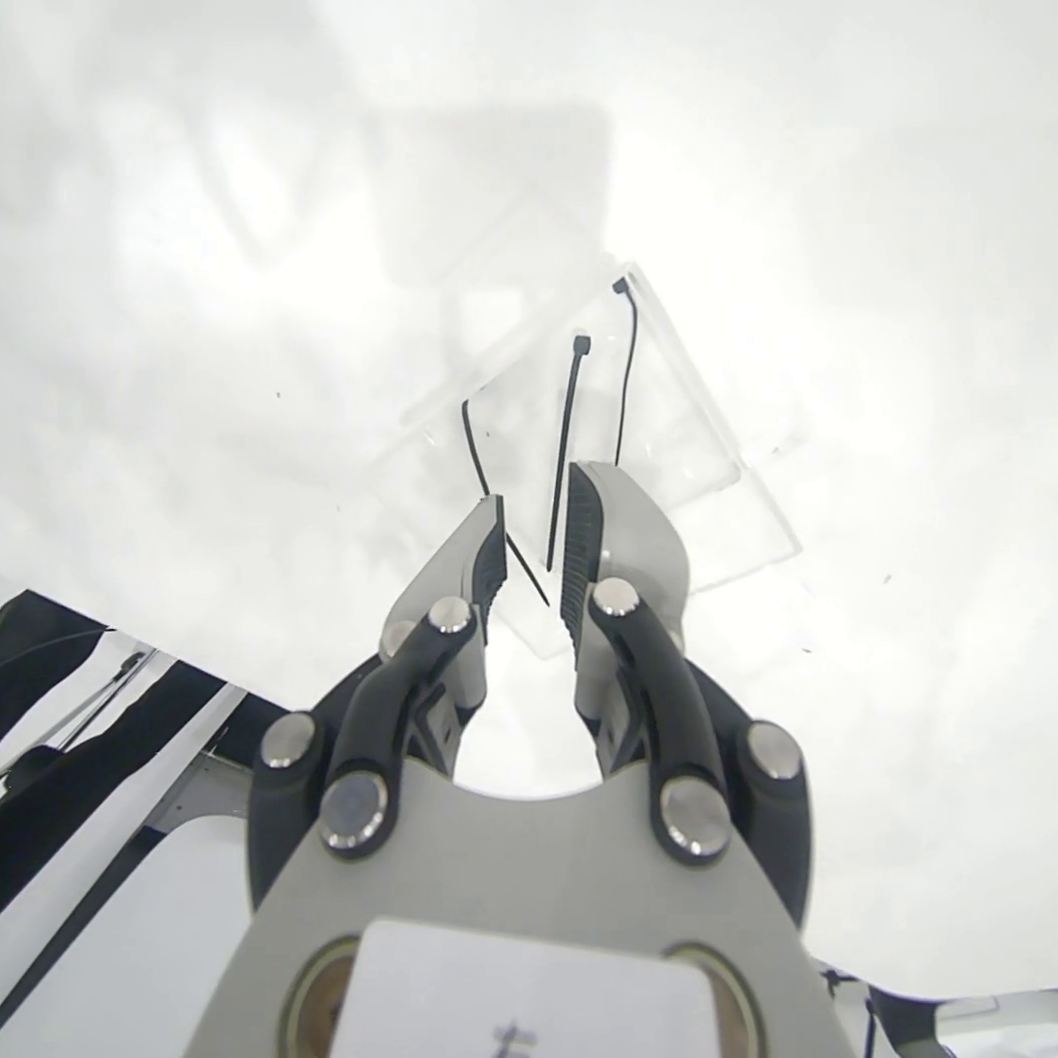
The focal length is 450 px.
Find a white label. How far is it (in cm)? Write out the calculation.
Location: (430, 990)
Edge pixels: (349, 988), (709, 988)
Size in pixels = 709 - 349 = 360 px
Actual size: about 3.6 cm
Depth = focal length * actual size / size in pixels = 450 * 3.6 / 360 = 4.5 cm
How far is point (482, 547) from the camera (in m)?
0.105
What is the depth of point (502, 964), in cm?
4.6
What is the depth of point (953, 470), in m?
0.151
